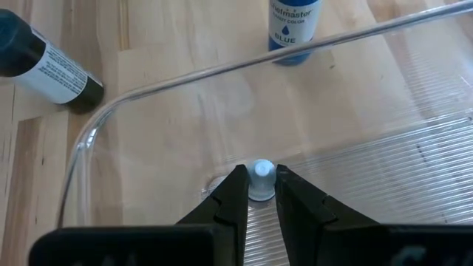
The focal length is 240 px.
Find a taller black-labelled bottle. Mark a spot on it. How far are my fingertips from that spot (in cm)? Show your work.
Where the fingertips would meet: at (262, 175), depth ≈ 10.9 cm
Taller black-labelled bottle: at (37, 66), depth ≈ 14.4 cm
Ahead = object depth − fingertip depth = 14.4 − 10.9 = 3.5 cm
Right of the fingertips ≈ -13.2 cm
Down from the fingertips ≈ -6.0 cm
Total distance = √(ahead² + right² + down²) = √(3.5² + (-13.2)² + (-6.0)²) = 14.9 cm
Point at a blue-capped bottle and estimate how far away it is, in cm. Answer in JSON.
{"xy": [293, 13], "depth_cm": 14.4}
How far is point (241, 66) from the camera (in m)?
0.20
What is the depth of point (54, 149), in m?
0.19
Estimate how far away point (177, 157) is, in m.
0.18
